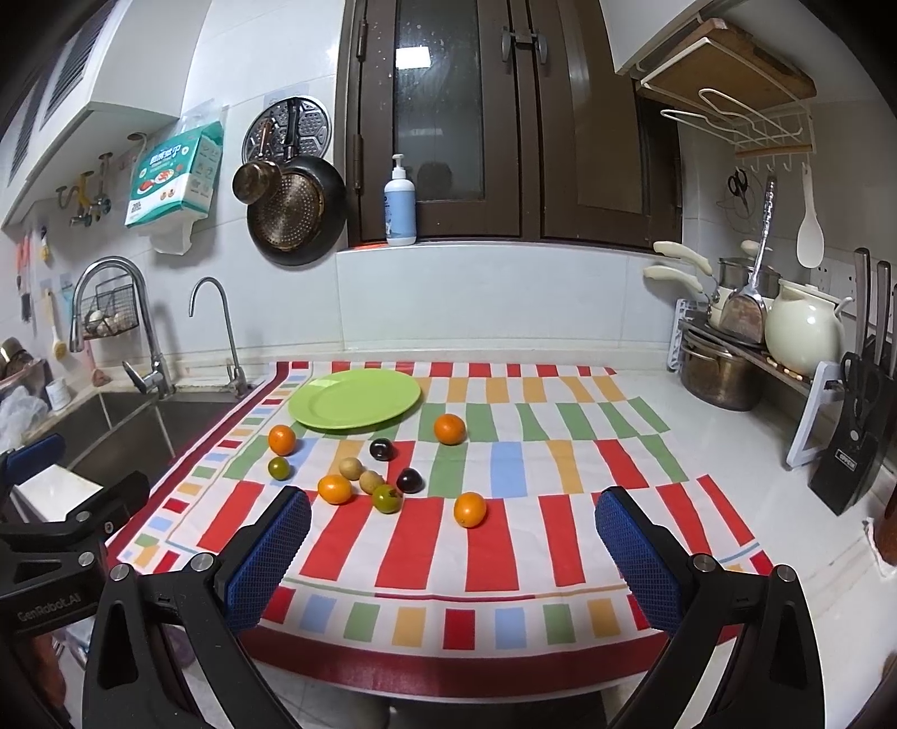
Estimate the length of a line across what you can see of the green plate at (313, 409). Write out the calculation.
Actual span ≈ 22.0 cm
Opposite edges: (287, 406), (421, 390)
Span in pixels = √((421 − 287)² + (406 − 390)²) = 135 px
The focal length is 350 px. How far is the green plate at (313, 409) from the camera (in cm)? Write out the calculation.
Distance from the camera = focal length × actual span ÷ span in pixels = 350 × 22.0 ÷ 135 = 57.0 cm
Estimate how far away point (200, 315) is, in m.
0.661
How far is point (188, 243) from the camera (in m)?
0.547
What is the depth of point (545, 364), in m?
0.681
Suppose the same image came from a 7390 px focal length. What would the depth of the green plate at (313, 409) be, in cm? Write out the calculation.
Distance from the camera = focal length × actual span ÷ span in pixels = 7390 × 22.0 ÷ 135 = 1204.3 cm
